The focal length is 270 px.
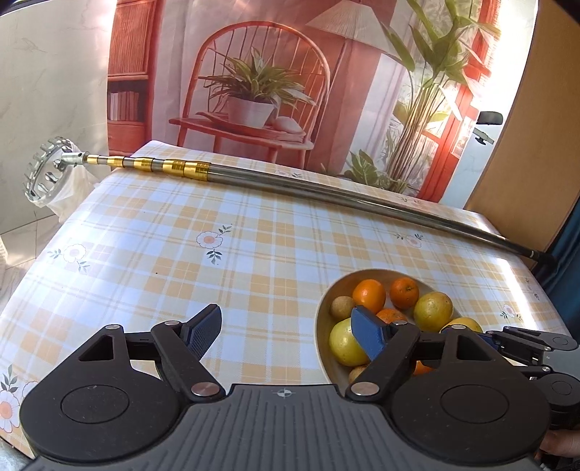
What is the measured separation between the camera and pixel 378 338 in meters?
0.11

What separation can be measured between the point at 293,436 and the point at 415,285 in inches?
10.99

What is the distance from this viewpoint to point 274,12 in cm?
54.1

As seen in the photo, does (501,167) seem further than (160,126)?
No

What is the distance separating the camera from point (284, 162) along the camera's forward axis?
844 millimetres

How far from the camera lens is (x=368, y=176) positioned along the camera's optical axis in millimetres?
854

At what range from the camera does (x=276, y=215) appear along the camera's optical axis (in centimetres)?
38.7

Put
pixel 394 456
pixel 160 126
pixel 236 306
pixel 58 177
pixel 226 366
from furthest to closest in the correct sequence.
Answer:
pixel 160 126, pixel 58 177, pixel 236 306, pixel 226 366, pixel 394 456

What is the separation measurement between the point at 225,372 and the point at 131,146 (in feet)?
2.94

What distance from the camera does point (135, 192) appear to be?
1.169 ft

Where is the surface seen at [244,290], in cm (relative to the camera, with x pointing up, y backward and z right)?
(-4.6, -27.2, -4.1)

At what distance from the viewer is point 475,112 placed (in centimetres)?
65.3

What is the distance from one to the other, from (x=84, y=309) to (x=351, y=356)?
0.24m

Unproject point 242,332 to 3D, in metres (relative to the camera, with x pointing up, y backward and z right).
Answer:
(-0.078, -0.233, -0.038)

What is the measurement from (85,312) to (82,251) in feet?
0.29

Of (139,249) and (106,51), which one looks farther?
(106,51)

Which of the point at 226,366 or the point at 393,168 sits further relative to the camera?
the point at 393,168

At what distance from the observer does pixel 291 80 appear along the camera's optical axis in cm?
67.6

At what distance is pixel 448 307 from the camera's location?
246 millimetres

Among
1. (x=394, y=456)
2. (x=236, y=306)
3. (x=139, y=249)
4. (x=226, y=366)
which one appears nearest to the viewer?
(x=394, y=456)

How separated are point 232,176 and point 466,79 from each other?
2.609ft

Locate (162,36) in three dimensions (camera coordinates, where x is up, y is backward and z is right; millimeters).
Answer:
(625, -571, -368)

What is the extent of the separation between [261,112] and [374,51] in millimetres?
388
